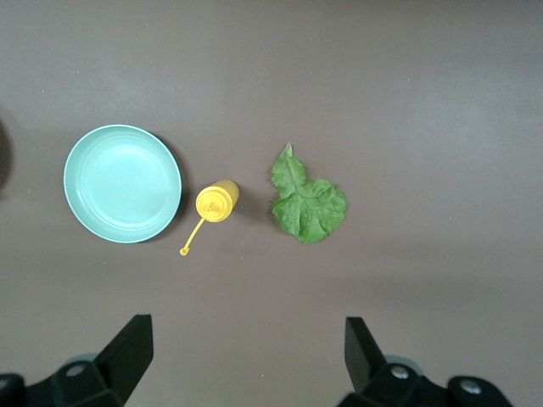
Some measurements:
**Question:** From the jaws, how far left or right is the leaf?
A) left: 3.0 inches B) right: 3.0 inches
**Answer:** B

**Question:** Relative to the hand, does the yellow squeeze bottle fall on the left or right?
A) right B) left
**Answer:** B

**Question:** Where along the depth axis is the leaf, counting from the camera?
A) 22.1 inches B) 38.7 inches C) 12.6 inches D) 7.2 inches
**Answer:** A

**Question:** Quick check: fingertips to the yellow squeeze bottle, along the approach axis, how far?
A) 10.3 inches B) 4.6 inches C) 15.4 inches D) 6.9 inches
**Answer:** A

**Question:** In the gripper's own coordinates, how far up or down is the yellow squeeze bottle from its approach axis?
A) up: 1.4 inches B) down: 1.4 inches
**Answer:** A

